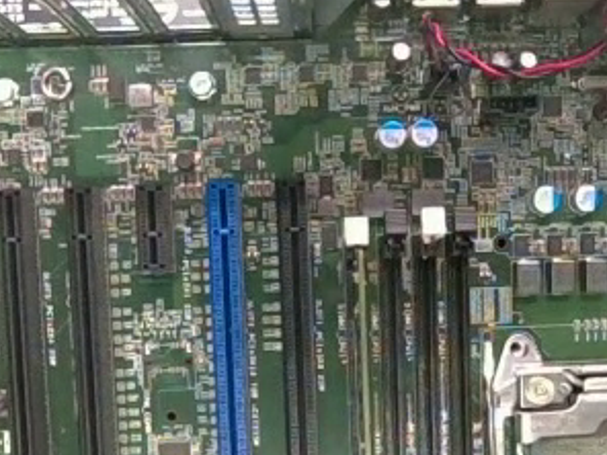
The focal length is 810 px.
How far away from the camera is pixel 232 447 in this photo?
237 mm

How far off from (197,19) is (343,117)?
50 millimetres

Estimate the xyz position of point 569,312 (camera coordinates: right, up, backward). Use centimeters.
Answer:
(8.2, -2.6, -24.4)

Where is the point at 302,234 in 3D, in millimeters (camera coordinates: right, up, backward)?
(0, -2, -242)

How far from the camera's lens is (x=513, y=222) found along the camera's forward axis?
0.246 m

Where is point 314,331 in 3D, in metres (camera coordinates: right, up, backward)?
(0.004, -0.032, -0.245)

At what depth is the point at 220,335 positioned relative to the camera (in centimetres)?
23.9

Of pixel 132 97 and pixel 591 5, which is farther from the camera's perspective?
pixel 132 97

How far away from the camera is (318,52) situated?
250mm

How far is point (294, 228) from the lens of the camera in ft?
0.786

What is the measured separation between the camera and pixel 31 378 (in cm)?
24.5

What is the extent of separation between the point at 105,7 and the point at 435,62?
0.089 m

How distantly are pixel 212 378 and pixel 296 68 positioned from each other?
0.318ft

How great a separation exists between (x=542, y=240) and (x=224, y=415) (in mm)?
110

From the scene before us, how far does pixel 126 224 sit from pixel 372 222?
74 mm

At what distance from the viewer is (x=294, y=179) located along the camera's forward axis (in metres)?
0.240

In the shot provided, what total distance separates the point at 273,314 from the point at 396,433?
0.053 metres

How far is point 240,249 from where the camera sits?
0.244m

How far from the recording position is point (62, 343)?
247 mm
